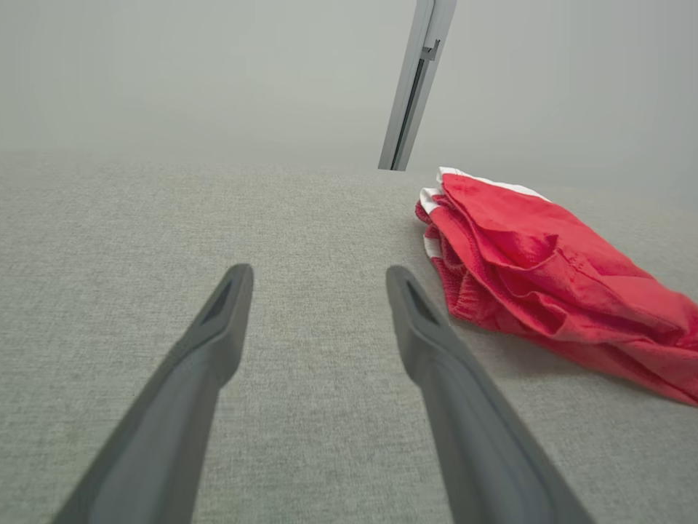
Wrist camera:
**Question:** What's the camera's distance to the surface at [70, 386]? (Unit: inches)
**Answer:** 6.2 inches

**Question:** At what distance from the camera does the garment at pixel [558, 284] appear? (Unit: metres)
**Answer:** 0.194 metres

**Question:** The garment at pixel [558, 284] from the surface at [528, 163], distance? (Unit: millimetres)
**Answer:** 730 millimetres

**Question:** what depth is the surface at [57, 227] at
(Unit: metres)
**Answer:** 0.244 metres

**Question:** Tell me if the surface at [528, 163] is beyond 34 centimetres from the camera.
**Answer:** Yes

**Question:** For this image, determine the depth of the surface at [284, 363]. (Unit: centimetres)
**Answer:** 18.8 centimetres

